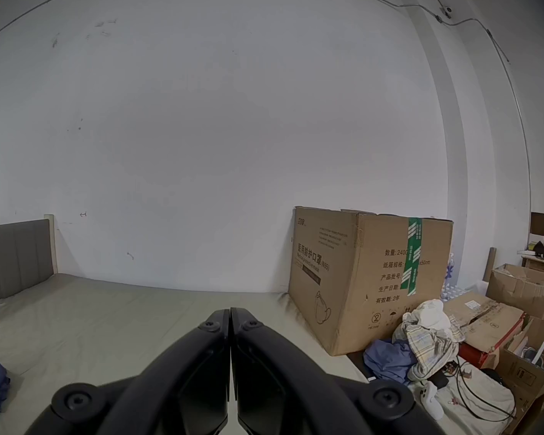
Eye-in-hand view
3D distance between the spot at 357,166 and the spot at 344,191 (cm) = 18.8
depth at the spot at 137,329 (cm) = 64.2
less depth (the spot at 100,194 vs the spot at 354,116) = spot at 100,194
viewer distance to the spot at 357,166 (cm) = 129.6
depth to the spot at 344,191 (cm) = 128.9
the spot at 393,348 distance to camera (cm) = 56.4
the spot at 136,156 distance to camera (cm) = 101.5
